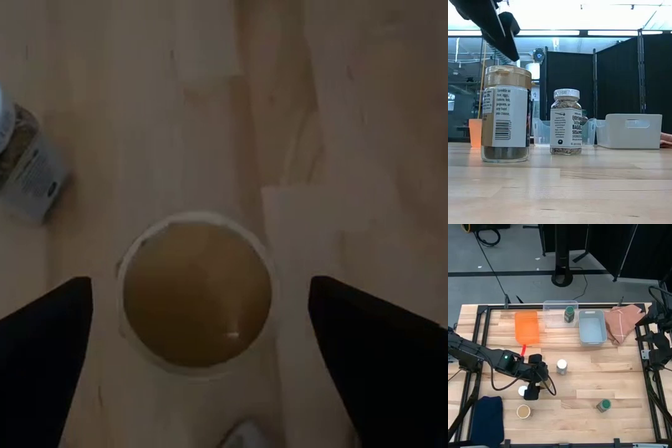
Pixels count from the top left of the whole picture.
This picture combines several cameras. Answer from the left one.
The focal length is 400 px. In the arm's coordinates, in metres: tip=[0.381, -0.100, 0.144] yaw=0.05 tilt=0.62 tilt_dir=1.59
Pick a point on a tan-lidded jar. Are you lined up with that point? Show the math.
Tan-lidded jar: at (198, 293)
Spot straight below the gripper: (196, 307)
Gap right in the picture ~ 0.000 m
Gap up in the picture ~ 0.004 m
Picture right, in the arm's axes = (cos(yaw), sin(yaw)) = (cos(0.05), sin(0.05)) = (0.999, 0.050)
Picture up, in the arm's axes = (-sin(yaw), cos(yaw)) = (-0.050, 0.999)
Move = gap right * picture right + gap up * picture up = 0.000 * (0.999, 0.050) + 0.004 * (-0.050, 0.999) = (0.000, 0.004) m
New position = tip + move = (0.381, -0.100) + (0.000, 0.004) = (0.381, -0.096) m
Length of the move = sqrt(0.000**2 + 0.004**2) = 0.004 m
Lined up (within 0.02 m)? 0.004 < 0.02, so yes
